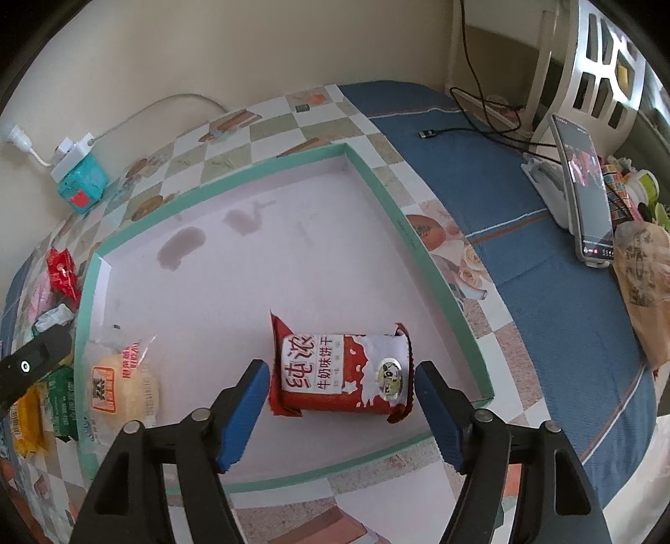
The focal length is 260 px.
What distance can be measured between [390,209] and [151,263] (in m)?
0.222

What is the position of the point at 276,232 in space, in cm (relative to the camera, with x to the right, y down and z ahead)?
(-5.1, -5.1, 20.0)

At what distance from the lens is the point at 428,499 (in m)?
0.111

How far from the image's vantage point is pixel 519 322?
15.5cm

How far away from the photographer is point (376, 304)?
0.166 metres

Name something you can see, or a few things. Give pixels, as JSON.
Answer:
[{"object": "stand", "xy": [551, 190]}]

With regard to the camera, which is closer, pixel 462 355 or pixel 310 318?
pixel 462 355

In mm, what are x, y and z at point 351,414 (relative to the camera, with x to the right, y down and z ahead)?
(7, 69, 137)

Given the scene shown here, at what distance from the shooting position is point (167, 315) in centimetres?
17.4

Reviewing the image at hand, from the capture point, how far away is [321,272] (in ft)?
0.592

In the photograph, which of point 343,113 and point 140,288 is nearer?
point 140,288

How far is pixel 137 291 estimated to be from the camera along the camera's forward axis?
0.187 meters

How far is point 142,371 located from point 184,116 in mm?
436

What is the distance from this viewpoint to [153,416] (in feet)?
0.415

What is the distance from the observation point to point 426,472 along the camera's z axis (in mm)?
119

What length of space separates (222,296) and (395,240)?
0.440 ft

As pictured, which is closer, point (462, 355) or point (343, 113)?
point (462, 355)

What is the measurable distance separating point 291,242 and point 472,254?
142 millimetres
